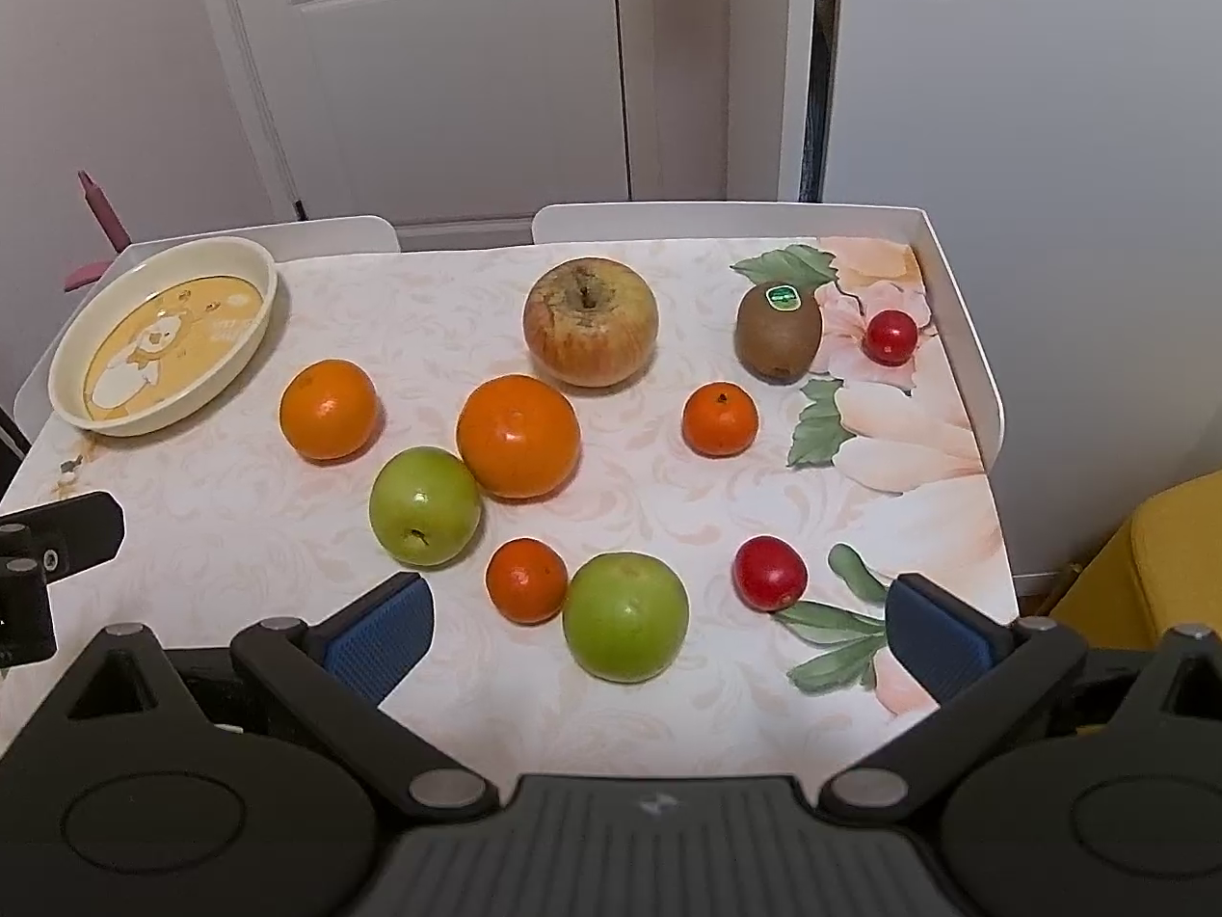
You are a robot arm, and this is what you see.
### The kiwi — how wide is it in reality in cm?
About 4.8cm, judging by the image.

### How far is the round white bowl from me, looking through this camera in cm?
Around 48.5cm.

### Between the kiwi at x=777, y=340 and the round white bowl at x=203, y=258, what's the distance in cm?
Estimated: 45.0cm.

